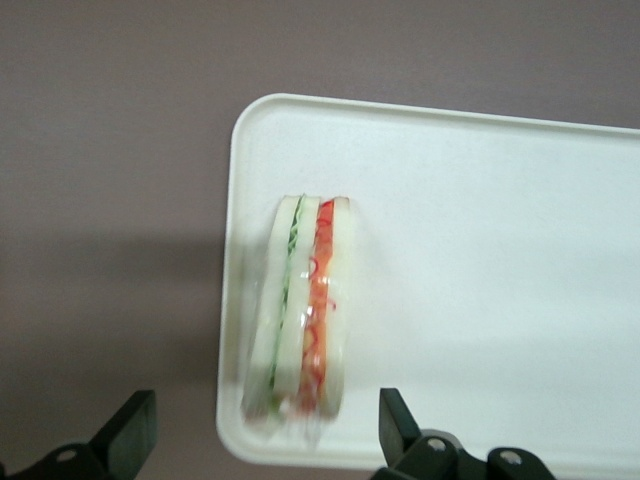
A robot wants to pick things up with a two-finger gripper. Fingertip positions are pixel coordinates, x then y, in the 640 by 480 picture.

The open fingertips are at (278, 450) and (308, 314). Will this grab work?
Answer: No

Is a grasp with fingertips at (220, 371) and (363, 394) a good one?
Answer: Yes

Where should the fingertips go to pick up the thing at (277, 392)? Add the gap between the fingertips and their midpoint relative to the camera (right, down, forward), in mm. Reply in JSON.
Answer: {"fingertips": [[247, 314], [357, 336]], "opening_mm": 63, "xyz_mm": [-11, 45, 217]}

